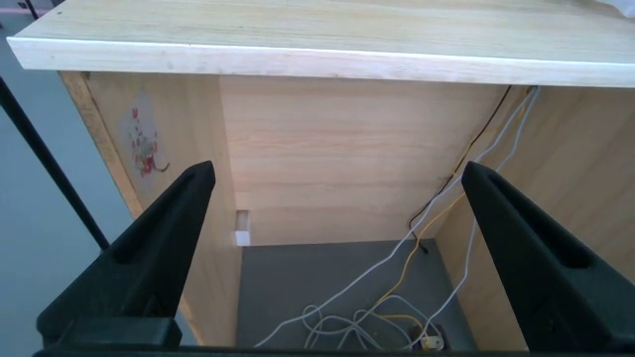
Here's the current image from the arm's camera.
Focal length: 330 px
> Could you estimate how much farther the spot at pixel (319, 256) is from the camera than the spot at pixel (279, 66) (centimetres)?
91.7 centimeters.
> What's nearer the camera in this picture, the spot at pixel (563, 100) or the spot at pixel (83, 19)?
The spot at pixel (83, 19).
> I need to know if the spot at pixel (548, 102) is closer than 38 centimeters to the camera. Write 1 for yes and 0 for no.
0
> From the spot at pixel (83, 19), how far is the spot at pixel (548, 102) (centimetres)?
85.8 centimeters.
> Which one is less deep in the scene, the spot at pixel (255, 202) or the spot at pixel (48, 211)?
The spot at pixel (255, 202).
> What's the 3D distance the spot at pixel (563, 100) to the spot at pixel (279, 66) (centimetres)?
74.6 centimeters.
